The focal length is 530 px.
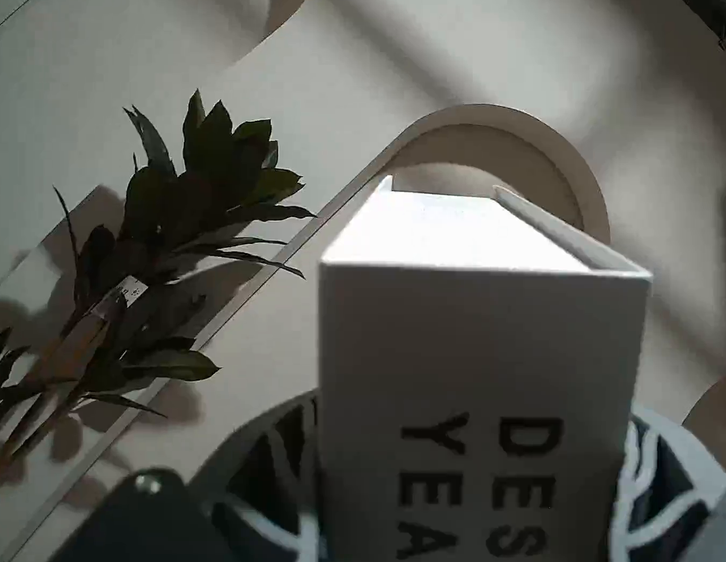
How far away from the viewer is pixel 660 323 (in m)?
1.54

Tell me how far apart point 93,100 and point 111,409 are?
3.151 feet

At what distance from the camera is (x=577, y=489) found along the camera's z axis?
8.5cm

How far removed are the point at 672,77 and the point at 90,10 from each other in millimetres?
2028

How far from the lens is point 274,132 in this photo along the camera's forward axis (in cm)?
152.5

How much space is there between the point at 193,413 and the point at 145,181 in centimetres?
76.7

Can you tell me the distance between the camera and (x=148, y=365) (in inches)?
55.61

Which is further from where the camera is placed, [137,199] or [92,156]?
[92,156]

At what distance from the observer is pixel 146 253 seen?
1.28 metres

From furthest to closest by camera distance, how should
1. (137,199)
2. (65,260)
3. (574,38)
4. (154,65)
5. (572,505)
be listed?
(154,65) → (574,38) → (65,260) → (137,199) → (572,505)

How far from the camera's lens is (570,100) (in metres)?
1.58

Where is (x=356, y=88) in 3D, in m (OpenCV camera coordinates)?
(-0.034, -0.575, 1.547)

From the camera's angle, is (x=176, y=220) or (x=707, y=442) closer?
(x=176, y=220)

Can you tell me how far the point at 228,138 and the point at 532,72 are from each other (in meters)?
1.00

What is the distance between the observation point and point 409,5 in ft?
5.17

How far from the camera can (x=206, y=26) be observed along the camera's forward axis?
172.7cm

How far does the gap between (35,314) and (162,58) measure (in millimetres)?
878

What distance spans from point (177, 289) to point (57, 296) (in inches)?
13.31

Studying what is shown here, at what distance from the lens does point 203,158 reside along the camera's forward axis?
1.20 meters

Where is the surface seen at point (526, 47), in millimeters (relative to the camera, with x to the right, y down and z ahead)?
(516, -766, 1586)

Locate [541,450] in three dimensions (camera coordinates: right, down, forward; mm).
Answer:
(29, 29, 84)

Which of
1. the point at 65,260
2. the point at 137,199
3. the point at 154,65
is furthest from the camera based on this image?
the point at 154,65

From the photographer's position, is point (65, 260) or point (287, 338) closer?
point (65, 260)
